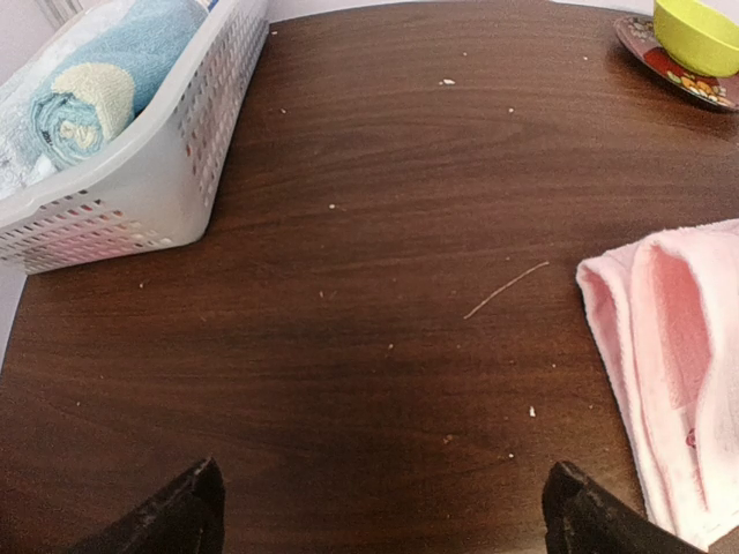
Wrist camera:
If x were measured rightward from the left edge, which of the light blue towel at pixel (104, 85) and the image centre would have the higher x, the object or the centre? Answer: The centre.
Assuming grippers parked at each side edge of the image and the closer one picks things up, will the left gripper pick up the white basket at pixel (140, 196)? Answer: Yes.
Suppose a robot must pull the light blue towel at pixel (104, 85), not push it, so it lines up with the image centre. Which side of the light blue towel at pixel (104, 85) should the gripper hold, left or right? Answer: Right.
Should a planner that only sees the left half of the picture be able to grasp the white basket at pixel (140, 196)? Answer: Yes.
